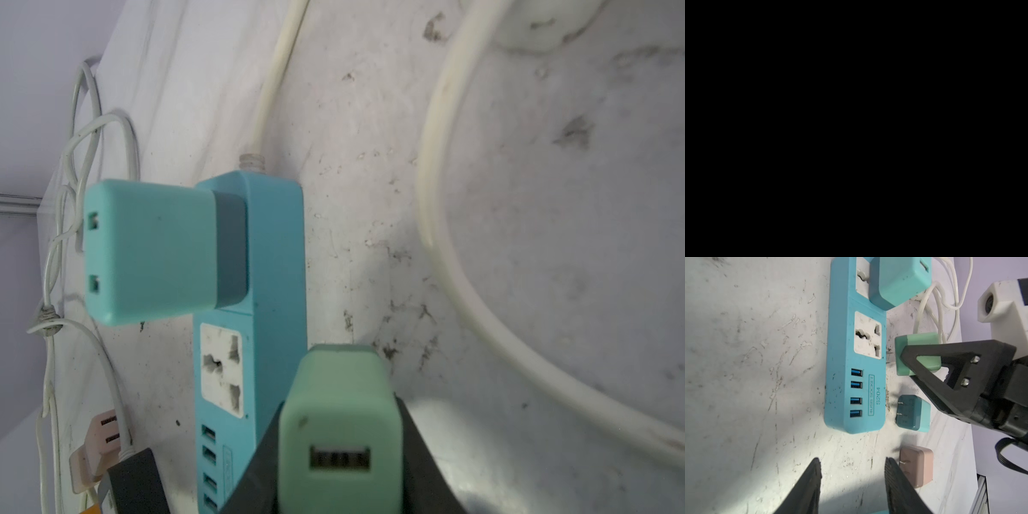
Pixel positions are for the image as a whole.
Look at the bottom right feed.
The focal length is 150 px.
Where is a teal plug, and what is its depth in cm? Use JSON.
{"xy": [899, 275], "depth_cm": 11.0}
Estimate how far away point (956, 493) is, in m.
0.325
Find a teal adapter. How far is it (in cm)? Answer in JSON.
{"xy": [913, 414], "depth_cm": 18.7}
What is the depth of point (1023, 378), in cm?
10.9
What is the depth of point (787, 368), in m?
0.118
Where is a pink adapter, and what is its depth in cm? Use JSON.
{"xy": [918, 465], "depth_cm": 18.7}
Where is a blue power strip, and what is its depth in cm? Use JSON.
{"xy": [853, 388], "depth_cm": 12.1}
